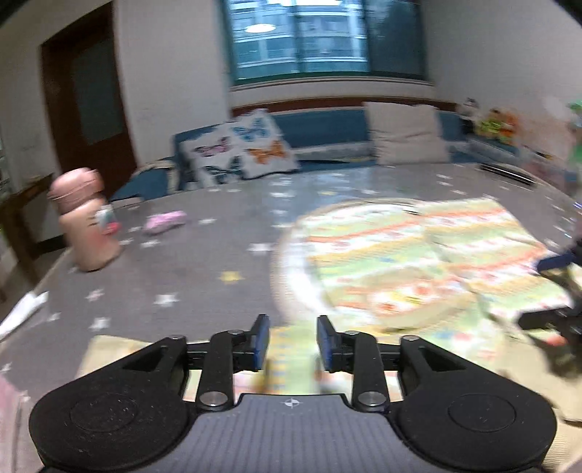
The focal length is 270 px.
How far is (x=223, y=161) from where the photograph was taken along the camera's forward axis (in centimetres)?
145.4

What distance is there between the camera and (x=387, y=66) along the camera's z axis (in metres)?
2.18

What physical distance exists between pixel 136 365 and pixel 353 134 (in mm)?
1961

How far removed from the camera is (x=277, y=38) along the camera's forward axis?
1.99m

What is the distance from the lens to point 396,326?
0.676 feet

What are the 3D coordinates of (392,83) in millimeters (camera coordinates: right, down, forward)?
(977, -1697, 2145)

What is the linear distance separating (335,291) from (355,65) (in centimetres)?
280.9

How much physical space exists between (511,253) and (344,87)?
2439mm

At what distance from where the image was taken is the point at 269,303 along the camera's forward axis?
25.2 centimetres

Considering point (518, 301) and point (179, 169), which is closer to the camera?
point (518, 301)

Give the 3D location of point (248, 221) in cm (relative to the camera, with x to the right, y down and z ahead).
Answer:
(-6.8, -5.1, 39.9)

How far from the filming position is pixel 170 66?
1.44m

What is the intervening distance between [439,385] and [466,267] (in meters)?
0.25

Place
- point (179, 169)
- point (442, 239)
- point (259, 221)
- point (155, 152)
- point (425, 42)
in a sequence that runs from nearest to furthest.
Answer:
1. point (442, 239)
2. point (259, 221)
3. point (179, 169)
4. point (155, 152)
5. point (425, 42)

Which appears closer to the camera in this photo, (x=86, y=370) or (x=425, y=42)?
(x=86, y=370)

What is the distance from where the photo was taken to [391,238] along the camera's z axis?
326 millimetres

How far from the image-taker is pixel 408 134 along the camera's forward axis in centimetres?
162.8

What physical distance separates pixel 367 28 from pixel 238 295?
117.89 inches

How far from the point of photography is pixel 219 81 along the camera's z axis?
5.212 feet

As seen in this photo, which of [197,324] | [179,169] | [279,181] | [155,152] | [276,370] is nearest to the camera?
[276,370]

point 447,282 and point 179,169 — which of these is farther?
point 179,169

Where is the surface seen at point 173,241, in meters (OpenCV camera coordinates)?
(-0.179, -0.020, 0.374)

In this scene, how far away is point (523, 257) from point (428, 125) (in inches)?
71.51
